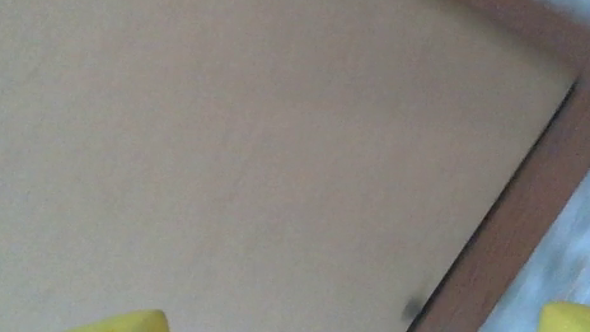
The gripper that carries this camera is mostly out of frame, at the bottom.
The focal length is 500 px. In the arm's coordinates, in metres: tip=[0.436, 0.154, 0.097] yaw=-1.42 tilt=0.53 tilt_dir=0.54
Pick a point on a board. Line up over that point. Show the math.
Board: at (219, 116)
Going straight down, the gripper lands at: (402, 254)
Error right in the picture: about -0.067 m
Error up in the picture: about 0.050 m
Picture right, in the arm's axes = (cos(yaw), sin(yaw)) = (cos(-1.42), sin(-1.42)) = (0.150, -0.989)
Picture up, in the arm's axes = (-sin(yaw), cos(yaw)) = (0.989, 0.150)
Move = error right * picture right + error up * picture up = -0.067 * (0.150, -0.989) + 0.050 * (0.989, 0.150) = (0.039, 0.074) m
New position = tip + move = (0.436, 0.154) + (0.039, 0.074) = (0.475, 0.228) m
Length of the move = sqrt(0.039^2 + 0.074^2) = 0.084 m
Lined up before the move (within 0.02 m)? 0.084 >= 0.02, so no
